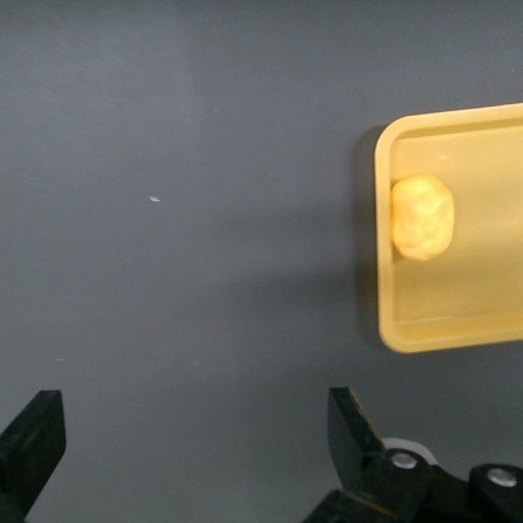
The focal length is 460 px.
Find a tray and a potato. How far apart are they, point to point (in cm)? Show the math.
Tray: at (515, 277), depth: about 52.7 cm
Potato: at (421, 198), depth: about 46.1 cm
Gap across the image: about 16.3 cm
Depth gap = 52.7 - 46.1 = 6.6 cm
Straight-line distance = sqrt(gap across the image^2 + depth gap^2) = sqrt(16.3^2 + 6.6^2) = 17.6 cm
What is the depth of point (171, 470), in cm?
58.5
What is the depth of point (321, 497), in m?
0.602
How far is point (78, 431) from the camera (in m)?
0.567
